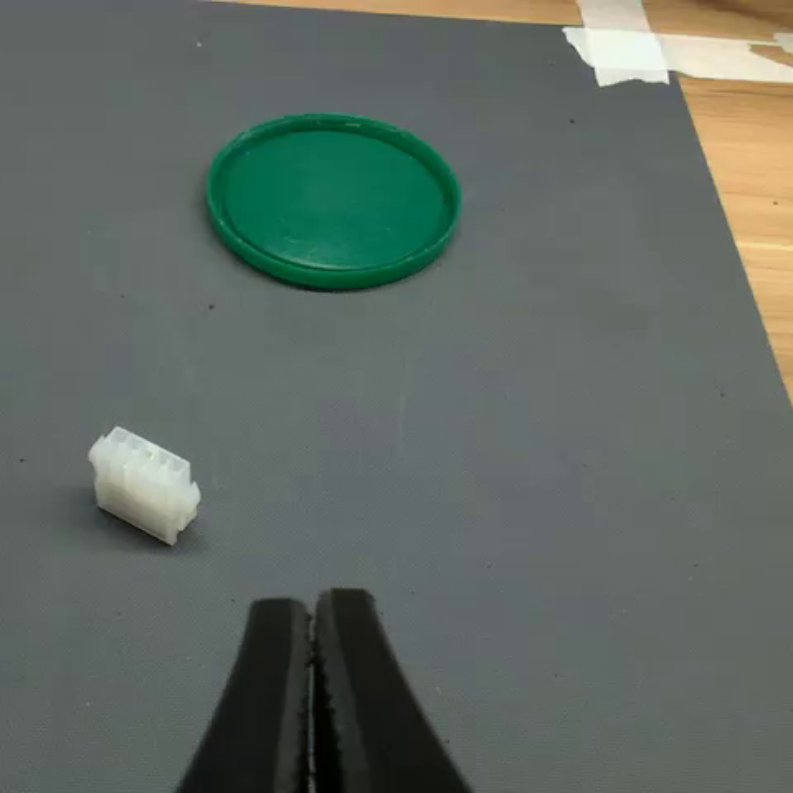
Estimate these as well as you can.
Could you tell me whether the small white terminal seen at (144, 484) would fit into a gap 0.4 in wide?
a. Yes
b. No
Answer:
b
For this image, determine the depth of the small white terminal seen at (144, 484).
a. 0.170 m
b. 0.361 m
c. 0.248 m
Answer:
c
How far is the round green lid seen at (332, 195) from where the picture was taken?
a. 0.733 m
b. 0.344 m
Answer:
b
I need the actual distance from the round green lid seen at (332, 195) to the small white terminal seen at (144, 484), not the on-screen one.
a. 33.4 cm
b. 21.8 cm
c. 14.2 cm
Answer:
c
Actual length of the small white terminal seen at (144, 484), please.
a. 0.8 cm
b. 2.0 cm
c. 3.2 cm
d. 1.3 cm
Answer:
c
